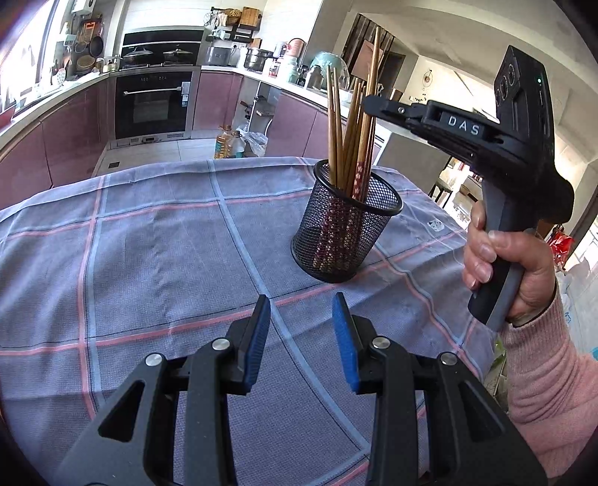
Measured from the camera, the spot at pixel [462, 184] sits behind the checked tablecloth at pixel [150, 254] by 145.4 in.
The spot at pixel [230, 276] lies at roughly 8.1 in from the camera.
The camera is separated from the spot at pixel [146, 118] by 63.6 in.
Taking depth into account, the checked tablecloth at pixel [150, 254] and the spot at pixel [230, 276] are 3.4 in apart.
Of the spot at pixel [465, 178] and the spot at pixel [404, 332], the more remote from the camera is the spot at pixel [465, 178].
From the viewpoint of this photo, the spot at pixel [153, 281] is 6.8 in away.
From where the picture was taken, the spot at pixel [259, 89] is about 56.8 in away.
